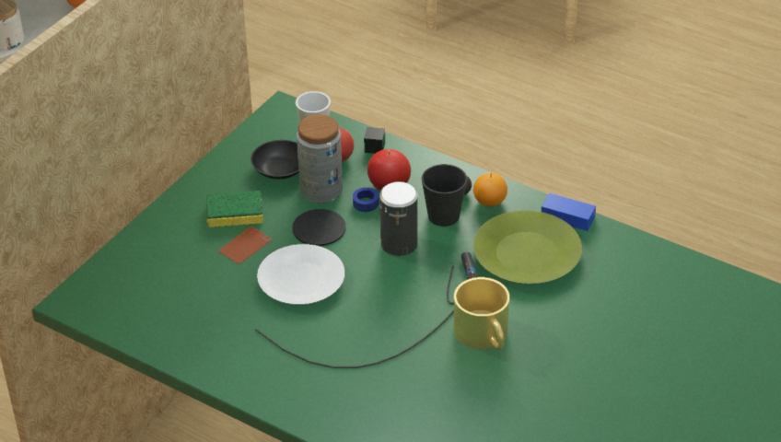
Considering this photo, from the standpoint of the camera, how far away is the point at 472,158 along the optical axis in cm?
418.0

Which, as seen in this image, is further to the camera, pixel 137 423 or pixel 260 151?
pixel 137 423

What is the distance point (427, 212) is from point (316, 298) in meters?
0.292

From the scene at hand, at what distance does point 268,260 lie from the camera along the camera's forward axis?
2.936 meters

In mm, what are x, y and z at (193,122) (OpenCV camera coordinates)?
(-383, -191, 3258)

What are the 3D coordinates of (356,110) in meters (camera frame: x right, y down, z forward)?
(-0.087, -0.285, 4.332)

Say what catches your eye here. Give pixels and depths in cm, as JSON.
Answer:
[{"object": "jar", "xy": [320, 158], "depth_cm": 299.6}]

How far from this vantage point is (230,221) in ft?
9.909

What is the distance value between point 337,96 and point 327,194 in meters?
1.355

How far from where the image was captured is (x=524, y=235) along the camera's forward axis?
299.4cm

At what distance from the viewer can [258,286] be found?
9.539ft

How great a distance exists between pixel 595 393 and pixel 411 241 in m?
0.448

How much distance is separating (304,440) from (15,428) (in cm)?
110.1

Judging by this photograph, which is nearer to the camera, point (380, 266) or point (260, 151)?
point (380, 266)

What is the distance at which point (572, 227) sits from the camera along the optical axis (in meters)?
2.985

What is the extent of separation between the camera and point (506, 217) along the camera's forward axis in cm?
301.2

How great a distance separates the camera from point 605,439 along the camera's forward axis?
2.637 m

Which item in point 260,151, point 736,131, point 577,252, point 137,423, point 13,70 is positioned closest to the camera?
point 13,70
